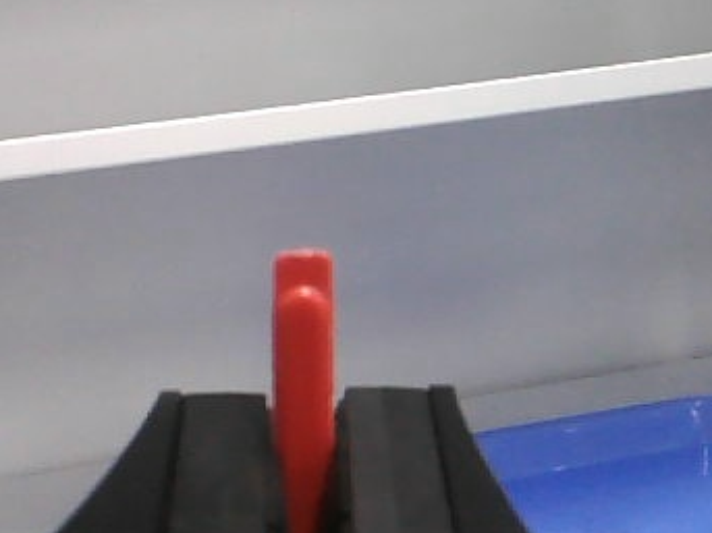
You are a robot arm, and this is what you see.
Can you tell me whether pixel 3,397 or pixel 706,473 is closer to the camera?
pixel 706,473
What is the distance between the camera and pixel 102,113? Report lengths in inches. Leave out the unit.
33.1
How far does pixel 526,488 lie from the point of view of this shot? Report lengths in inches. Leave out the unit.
27.9
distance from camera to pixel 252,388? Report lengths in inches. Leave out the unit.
35.0
